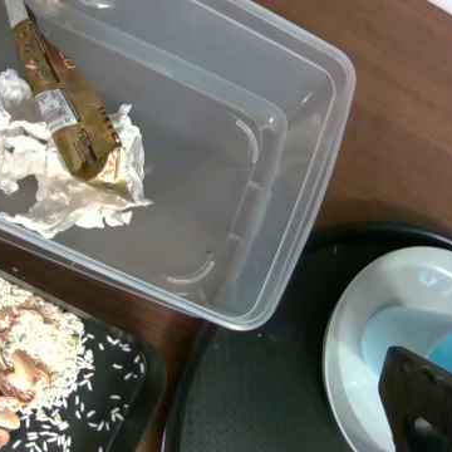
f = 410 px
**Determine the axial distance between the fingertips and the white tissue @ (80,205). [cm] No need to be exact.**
17 cm

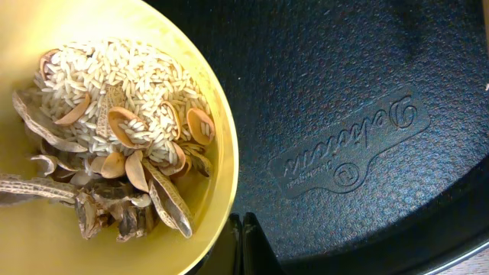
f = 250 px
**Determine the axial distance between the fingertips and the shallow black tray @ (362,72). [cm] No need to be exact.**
5 cm

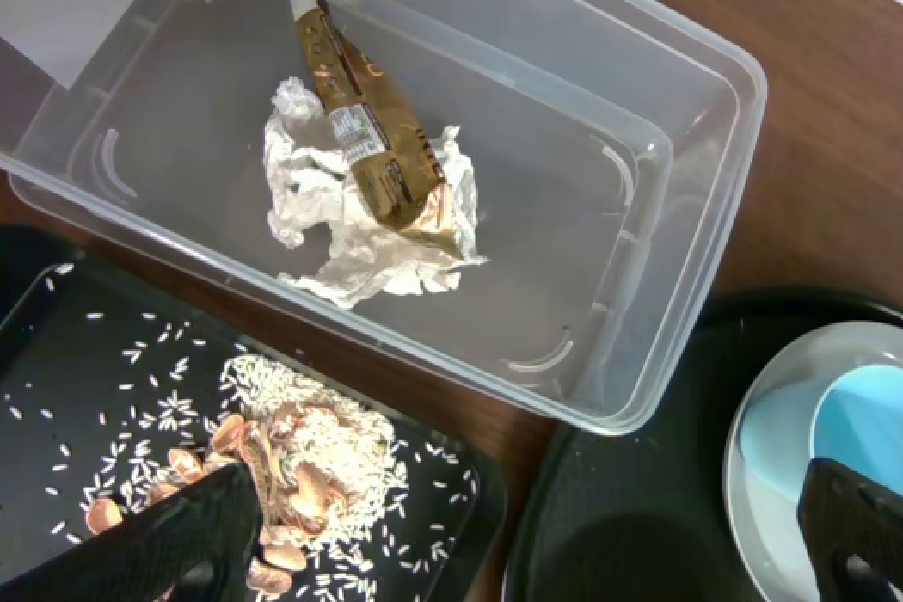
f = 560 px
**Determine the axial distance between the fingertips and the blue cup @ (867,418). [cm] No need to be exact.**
16 cm

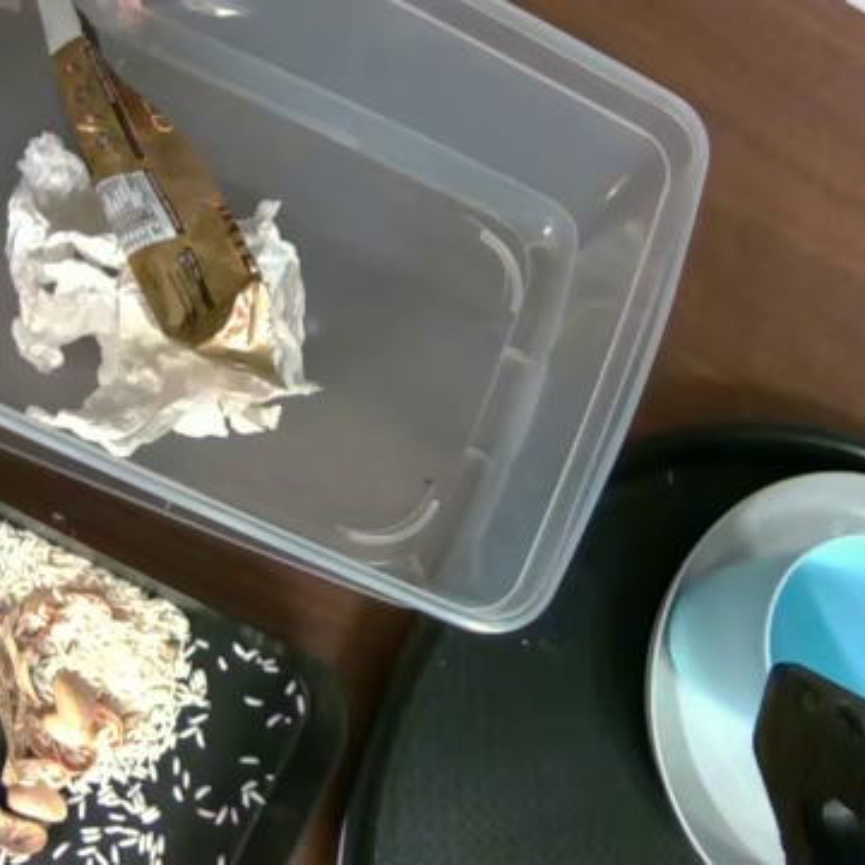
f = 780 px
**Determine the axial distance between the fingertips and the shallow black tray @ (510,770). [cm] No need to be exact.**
15 cm

